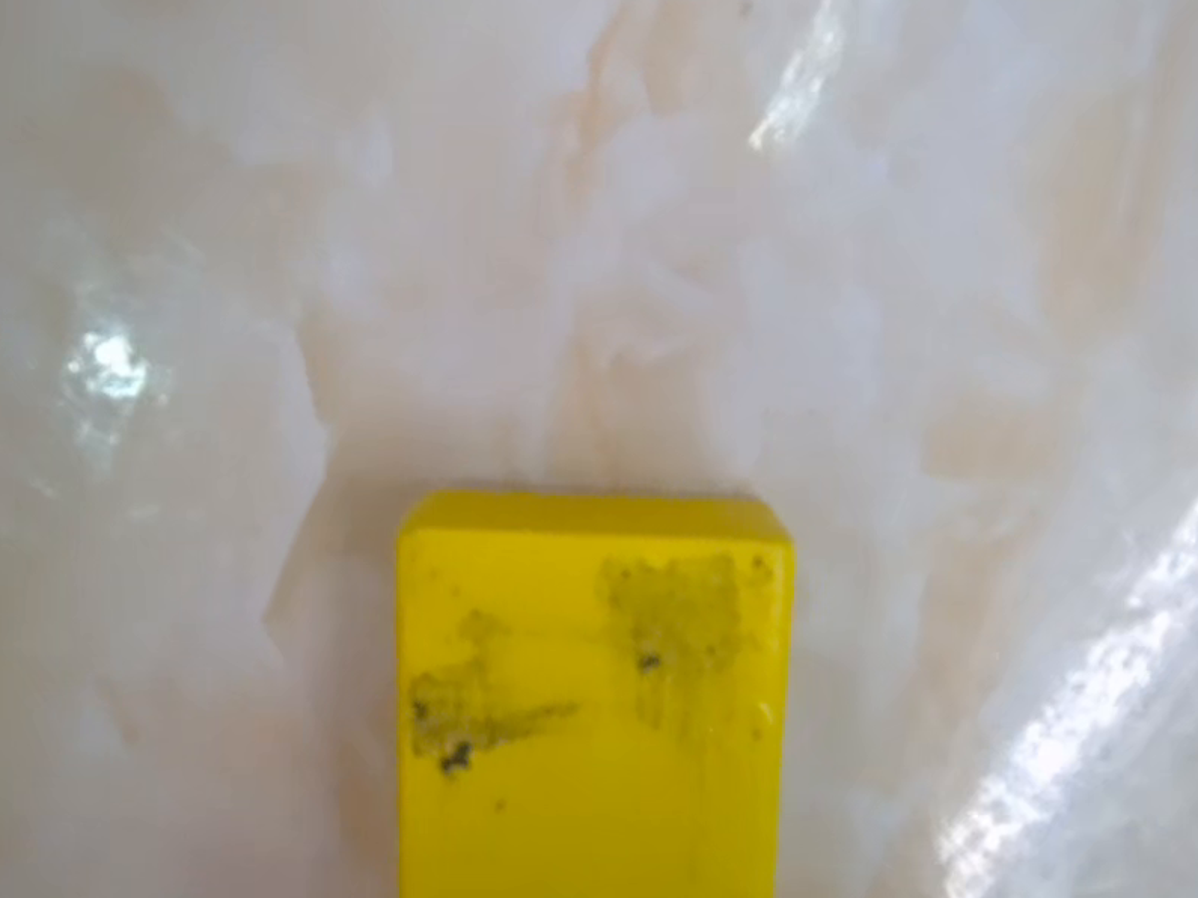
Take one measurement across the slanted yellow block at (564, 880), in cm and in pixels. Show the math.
Physical span: about 2.9 cm
Opposite edges: (401, 876), (771, 887)
Span in pixels = sqrt((771 - 401)^2 + (887 - 876)^2) = 370 px
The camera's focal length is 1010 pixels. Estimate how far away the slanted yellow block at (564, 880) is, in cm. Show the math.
Distance = focal length * physical span / span in pixels = 1010 * 2.9 / 370 = 7.9 cm
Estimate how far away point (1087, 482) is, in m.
0.085
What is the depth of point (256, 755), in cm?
9.9
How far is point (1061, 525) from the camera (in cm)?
8.6
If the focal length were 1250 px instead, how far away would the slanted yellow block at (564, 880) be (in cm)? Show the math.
Distance = focal length * physical span / span in pixels = 1250 * 2.9 / 370 = 9.8 cm
